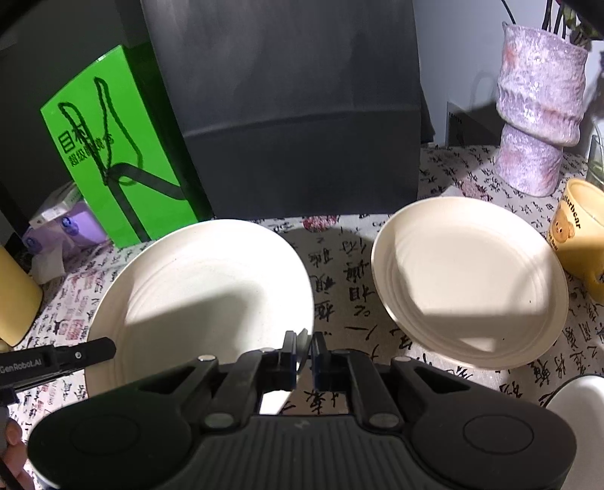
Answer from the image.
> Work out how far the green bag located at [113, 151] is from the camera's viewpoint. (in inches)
10.8
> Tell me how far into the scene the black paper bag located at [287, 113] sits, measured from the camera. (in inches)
9.7
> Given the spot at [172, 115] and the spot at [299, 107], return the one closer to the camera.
spot at [299, 107]
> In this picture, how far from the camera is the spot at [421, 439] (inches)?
1.9
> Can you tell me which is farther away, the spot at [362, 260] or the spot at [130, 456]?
spot at [362, 260]
